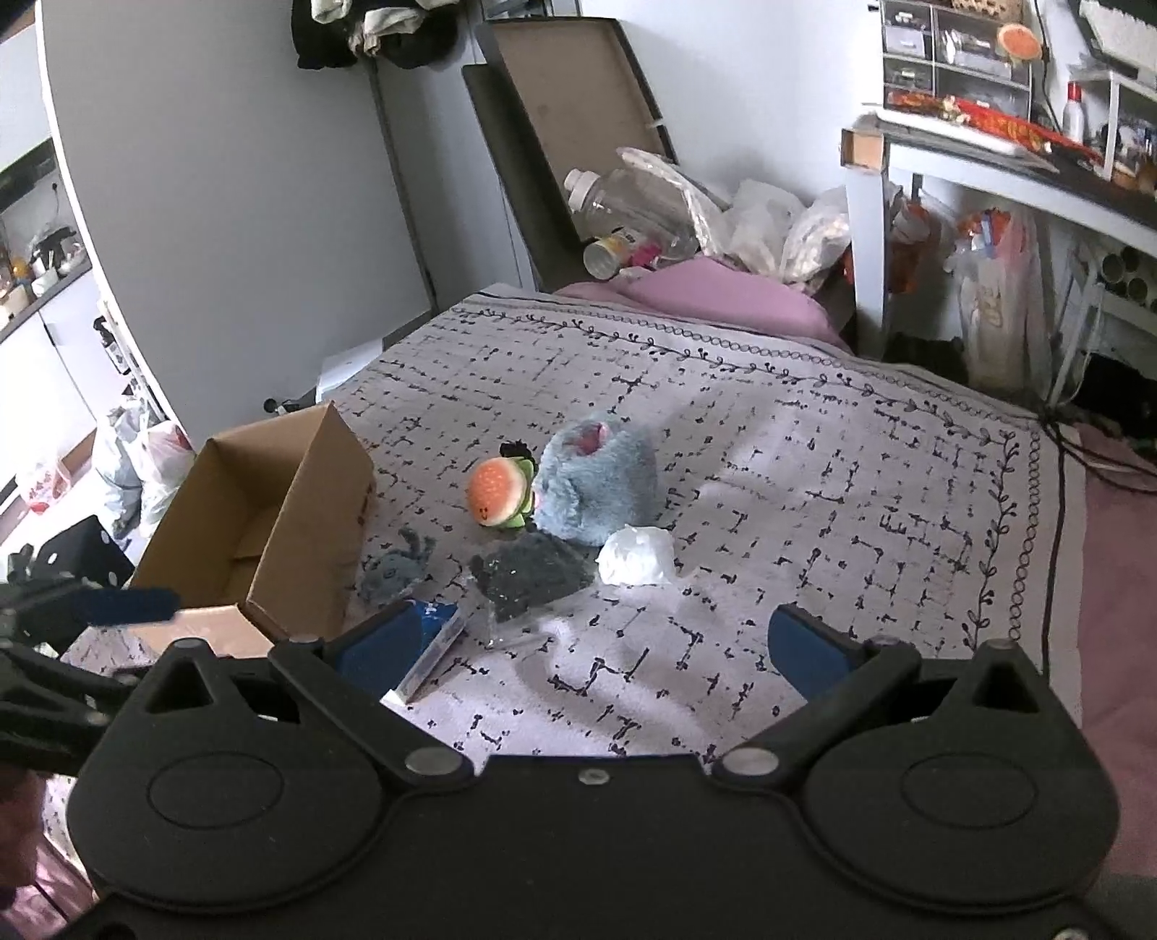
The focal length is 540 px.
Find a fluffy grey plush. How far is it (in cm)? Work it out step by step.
Position in the image: (596, 484)
Edges: (535, 480), (656, 480)
Size in the image = 656 - 535 = 121 px
True size ~ 8.2 cm
Depth = focal length * true size / size in the image = 540 * 8.2 / 121 = 36.6 cm
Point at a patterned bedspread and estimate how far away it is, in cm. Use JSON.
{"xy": [886, 500], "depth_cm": 35.6}
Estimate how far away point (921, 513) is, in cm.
33.4
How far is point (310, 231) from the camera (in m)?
1.28
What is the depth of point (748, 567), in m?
0.32
